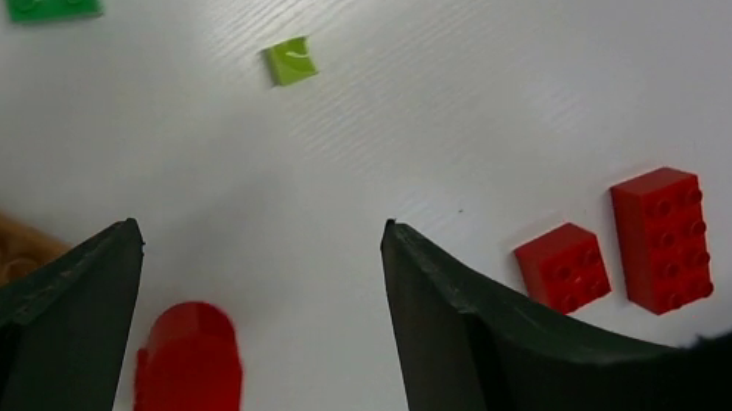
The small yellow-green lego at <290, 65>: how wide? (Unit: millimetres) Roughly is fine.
17
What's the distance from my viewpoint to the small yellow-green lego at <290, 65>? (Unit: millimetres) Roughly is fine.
228
